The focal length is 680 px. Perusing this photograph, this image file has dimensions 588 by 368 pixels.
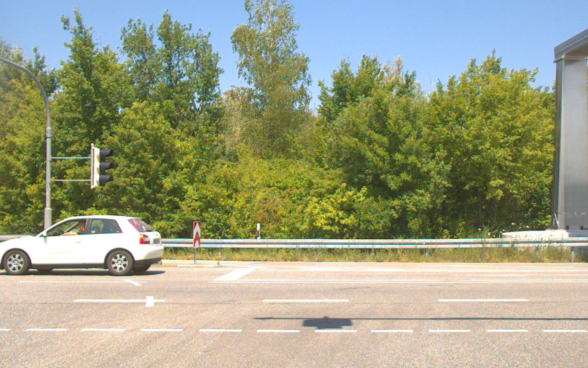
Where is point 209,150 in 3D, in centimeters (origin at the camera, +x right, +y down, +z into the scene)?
(-371, -141, 3020)

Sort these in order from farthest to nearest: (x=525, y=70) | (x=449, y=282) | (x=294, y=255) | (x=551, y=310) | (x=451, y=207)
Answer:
(x=451, y=207) > (x=525, y=70) > (x=294, y=255) > (x=449, y=282) > (x=551, y=310)

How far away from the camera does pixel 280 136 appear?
39148 millimetres

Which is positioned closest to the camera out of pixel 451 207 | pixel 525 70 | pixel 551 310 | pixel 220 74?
pixel 551 310

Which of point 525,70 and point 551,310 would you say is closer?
point 551,310

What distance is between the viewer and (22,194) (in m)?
31.2

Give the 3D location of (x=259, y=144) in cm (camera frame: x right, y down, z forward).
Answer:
(-195, -214, 3831)

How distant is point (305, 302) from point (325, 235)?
17.1 meters

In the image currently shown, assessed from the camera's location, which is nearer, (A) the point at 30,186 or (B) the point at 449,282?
(B) the point at 449,282

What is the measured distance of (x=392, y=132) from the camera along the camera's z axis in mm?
26708

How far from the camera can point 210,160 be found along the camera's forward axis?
107 ft

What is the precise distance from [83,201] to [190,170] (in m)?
4.84

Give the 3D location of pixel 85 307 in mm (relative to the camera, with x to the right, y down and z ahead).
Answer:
(-3119, 1760, 10291)

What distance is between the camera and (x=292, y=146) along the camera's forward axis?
123ft

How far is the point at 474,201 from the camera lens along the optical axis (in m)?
33.5

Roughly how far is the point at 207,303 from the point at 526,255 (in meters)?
16.7

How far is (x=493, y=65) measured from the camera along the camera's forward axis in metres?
29.2

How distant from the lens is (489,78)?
2787cm

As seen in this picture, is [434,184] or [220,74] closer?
[434,184]

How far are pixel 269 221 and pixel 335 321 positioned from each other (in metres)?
19.8

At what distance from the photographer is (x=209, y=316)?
370 inches

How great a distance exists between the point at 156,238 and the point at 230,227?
12492 mm

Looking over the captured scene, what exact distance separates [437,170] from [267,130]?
15.1 meters
